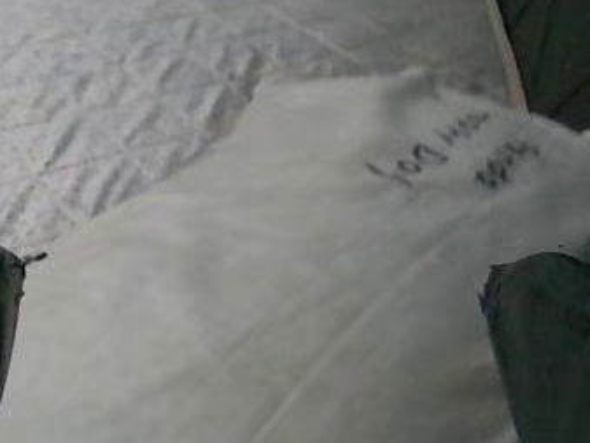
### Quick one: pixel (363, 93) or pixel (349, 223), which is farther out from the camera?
pixel (363, 93)

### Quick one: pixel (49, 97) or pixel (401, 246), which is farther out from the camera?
pixel (49, 97)

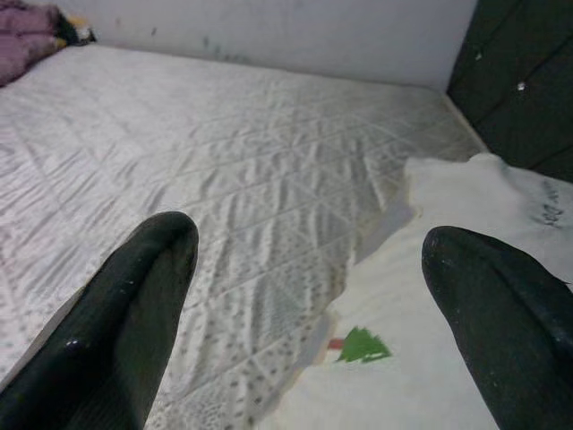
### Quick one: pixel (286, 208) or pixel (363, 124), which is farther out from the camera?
pixel (363, 124)

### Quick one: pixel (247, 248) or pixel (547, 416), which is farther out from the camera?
pixel (247, 248)

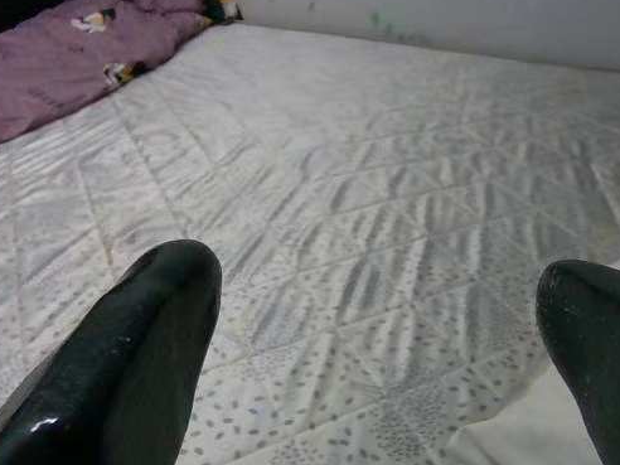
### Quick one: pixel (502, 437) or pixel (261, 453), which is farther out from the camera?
pixel (261, 453)

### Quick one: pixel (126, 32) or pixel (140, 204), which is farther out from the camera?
pixel (126, 32)

